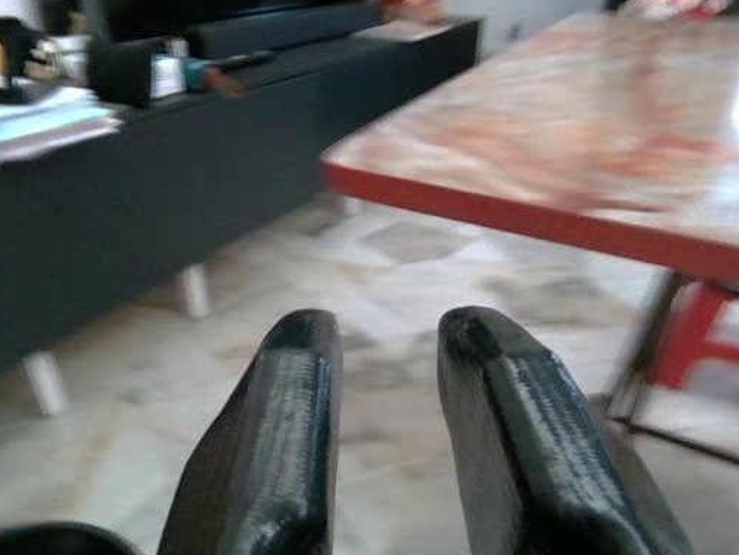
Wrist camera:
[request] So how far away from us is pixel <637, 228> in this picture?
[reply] About 293 mm.
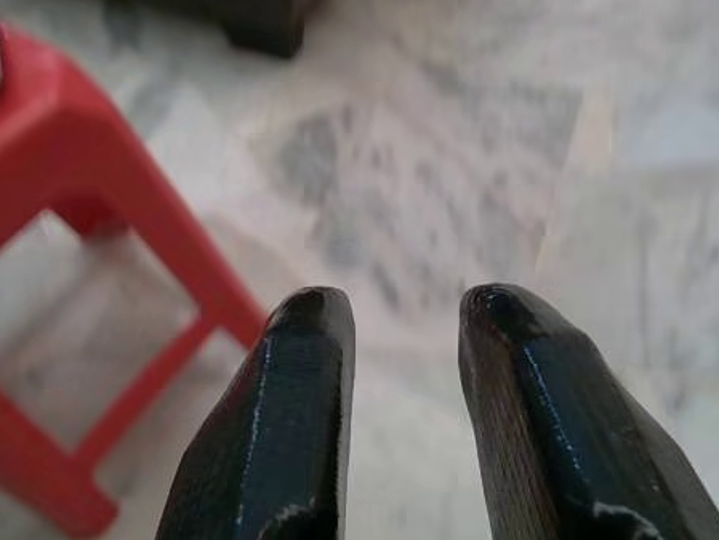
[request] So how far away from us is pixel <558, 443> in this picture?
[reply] About 62 mm.
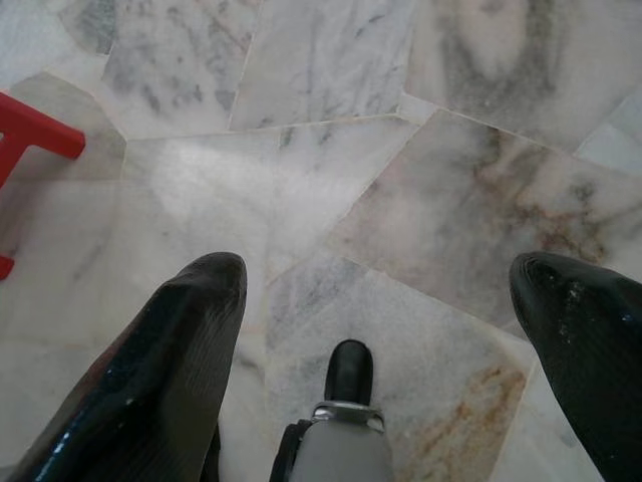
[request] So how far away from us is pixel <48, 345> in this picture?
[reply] About 771 mm.
